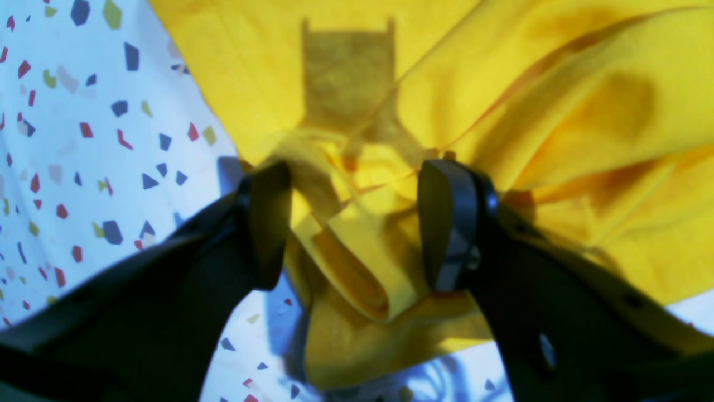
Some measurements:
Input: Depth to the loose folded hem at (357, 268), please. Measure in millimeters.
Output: 114mm
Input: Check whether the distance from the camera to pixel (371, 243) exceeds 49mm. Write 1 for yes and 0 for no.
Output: 1
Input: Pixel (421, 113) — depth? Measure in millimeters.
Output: 105mm
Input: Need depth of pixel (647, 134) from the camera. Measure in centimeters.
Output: 8.6cm
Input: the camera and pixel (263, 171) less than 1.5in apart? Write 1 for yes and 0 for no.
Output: 0
